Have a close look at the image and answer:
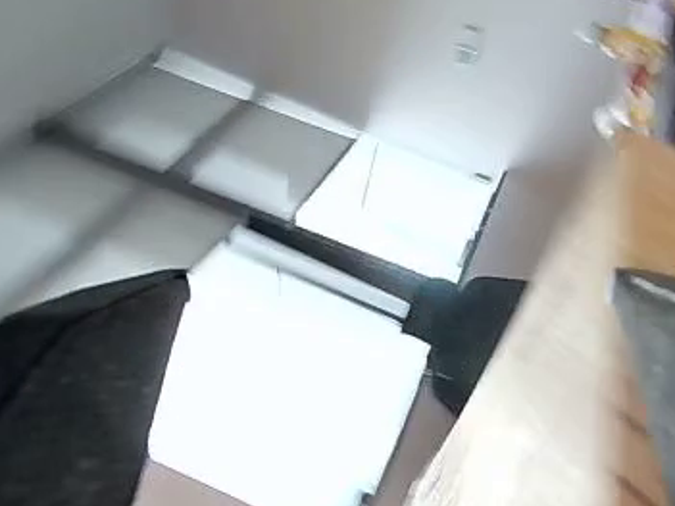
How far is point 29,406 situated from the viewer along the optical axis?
62 mm

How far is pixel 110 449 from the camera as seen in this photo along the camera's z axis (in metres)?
0.08

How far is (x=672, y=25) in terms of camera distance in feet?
2.86

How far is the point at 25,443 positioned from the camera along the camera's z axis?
2.41 inches

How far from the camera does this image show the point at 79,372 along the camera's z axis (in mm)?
70

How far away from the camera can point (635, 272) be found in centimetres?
9.4
